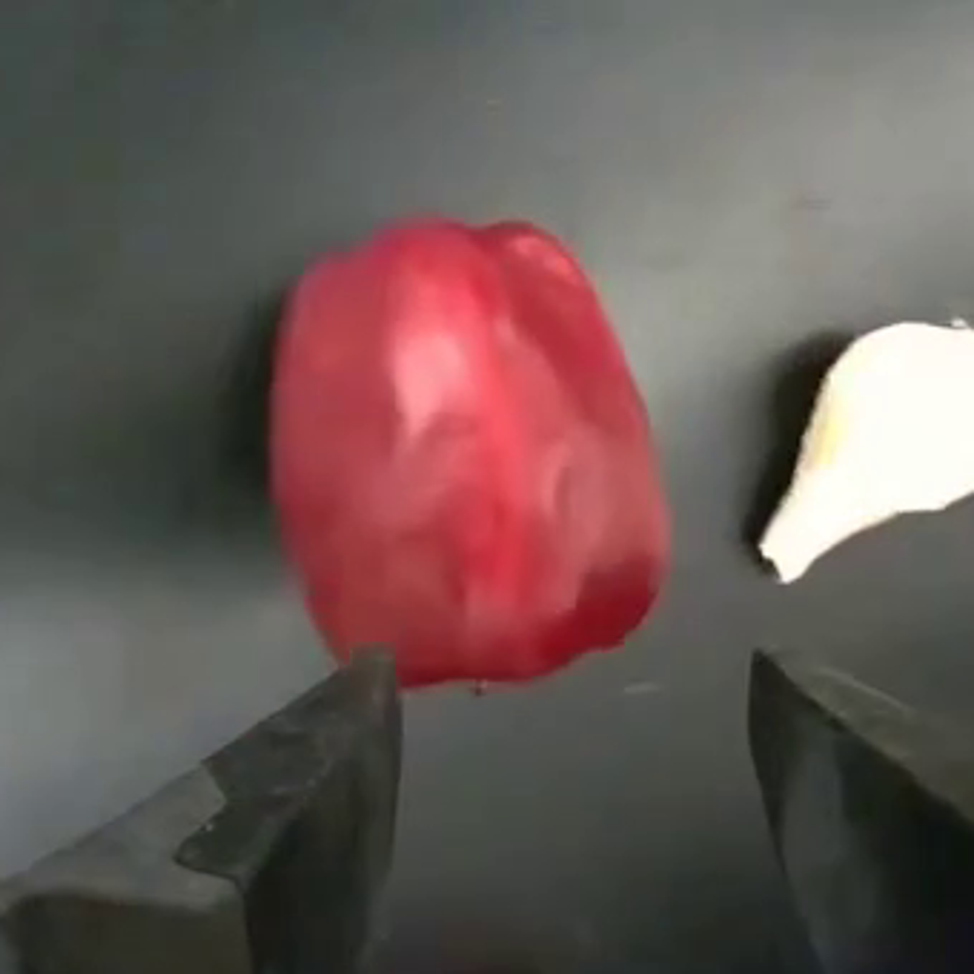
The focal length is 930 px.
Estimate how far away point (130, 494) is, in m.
0.19
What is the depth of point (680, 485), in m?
0.22
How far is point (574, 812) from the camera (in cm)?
22.7
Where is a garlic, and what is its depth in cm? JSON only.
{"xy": [918, 428], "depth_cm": 19.3}
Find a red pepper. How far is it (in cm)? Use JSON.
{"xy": [465, 468], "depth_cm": 13.7}
